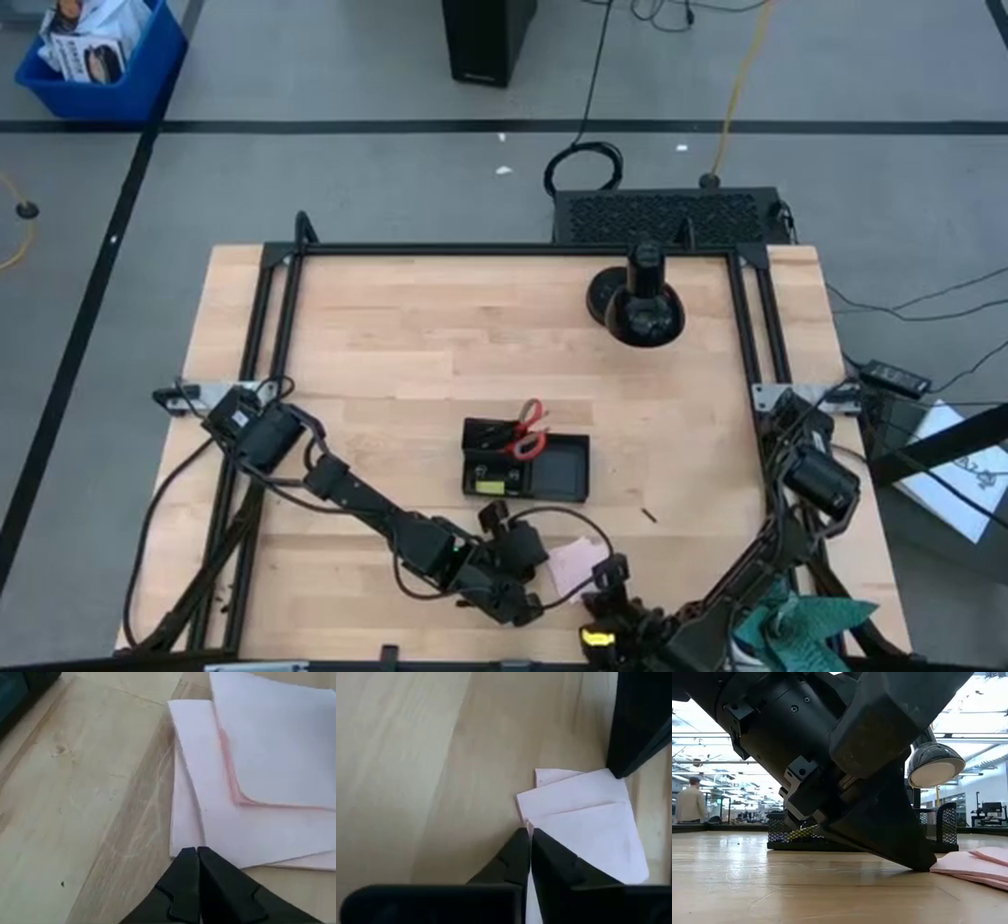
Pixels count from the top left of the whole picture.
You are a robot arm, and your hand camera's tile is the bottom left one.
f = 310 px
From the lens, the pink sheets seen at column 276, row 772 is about 0.122 metres away.
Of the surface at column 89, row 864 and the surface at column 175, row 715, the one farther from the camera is the surface at column 175, row 715.
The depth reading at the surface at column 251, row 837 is 0.108 metres.
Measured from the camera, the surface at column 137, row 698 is 0.132 metres away.
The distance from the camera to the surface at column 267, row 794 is 0.116 metres.
